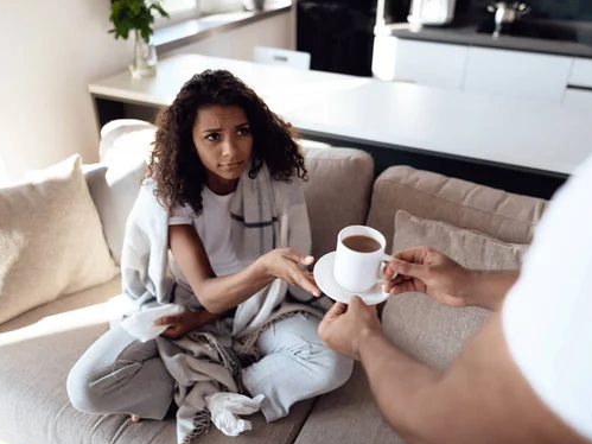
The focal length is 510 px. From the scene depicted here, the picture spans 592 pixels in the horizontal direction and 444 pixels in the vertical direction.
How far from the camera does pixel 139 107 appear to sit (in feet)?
7.47

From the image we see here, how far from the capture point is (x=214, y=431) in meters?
1.22

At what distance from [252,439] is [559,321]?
3.20 feet

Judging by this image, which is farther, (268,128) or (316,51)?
(316,51)

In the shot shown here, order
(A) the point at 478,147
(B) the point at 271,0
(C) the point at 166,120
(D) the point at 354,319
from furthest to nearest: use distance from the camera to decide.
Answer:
(B) the point at 271,0
(A) the point at 478,147
(C) the point at 166,120
(D) the point at 354,319

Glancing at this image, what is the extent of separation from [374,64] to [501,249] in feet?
8.11

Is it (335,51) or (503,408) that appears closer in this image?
(503,408)

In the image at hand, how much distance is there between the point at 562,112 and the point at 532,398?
1.77 meters

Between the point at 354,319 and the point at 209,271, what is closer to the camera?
the point at 354,319

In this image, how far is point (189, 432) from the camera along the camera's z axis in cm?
119

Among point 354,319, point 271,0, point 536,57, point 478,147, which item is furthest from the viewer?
point 271,0

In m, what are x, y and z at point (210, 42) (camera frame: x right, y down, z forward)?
(-0.50, -1.05, 2.98)

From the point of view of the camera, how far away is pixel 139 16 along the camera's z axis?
213 centimetres

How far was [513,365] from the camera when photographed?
1.40 ft

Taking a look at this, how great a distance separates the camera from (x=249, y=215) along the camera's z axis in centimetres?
142

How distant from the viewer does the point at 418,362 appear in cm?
63

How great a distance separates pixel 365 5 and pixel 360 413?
301 cm

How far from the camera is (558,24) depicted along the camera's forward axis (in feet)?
11.0

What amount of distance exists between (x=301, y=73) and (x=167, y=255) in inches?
49.8

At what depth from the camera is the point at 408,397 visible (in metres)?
0.56

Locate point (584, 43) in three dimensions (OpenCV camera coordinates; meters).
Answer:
(1.66, -1.03, 2.86)

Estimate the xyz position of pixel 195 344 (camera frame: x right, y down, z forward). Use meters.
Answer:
(-0.26, 0.32, 1.34)

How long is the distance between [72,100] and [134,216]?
980mm
